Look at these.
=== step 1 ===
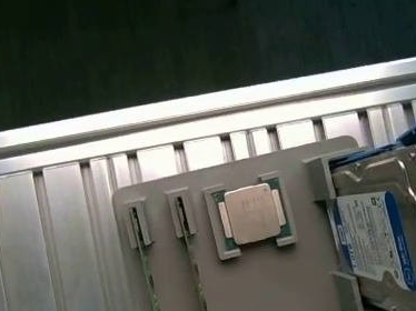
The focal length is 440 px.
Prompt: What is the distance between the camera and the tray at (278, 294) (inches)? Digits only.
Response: 13.8

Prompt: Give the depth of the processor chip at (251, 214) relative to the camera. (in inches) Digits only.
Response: 13.6

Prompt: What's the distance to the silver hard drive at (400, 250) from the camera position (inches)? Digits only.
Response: 9.9

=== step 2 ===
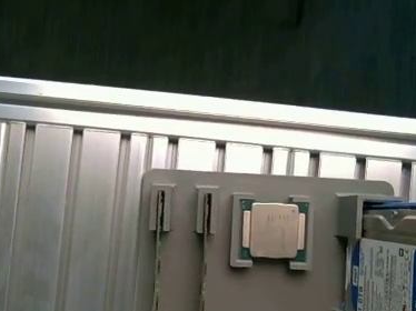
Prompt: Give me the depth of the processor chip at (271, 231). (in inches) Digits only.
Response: 13.5

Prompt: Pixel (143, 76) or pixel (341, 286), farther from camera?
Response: pixel (143, 76)

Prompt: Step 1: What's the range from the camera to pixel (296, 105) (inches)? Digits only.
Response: 15.1

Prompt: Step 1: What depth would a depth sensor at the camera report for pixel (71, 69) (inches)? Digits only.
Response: 48.5

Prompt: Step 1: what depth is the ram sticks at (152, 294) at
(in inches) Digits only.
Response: 12.9

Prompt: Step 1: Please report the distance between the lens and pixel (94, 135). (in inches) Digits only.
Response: 14.5

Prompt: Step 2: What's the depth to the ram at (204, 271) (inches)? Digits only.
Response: 13.4

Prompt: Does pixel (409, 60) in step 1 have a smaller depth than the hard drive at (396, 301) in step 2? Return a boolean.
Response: false

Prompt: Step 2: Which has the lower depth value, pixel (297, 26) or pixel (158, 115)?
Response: pixel (158, 115)

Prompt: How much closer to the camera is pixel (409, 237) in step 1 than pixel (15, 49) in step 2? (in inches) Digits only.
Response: 38.4

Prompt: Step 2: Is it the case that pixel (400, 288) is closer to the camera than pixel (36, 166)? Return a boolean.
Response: true

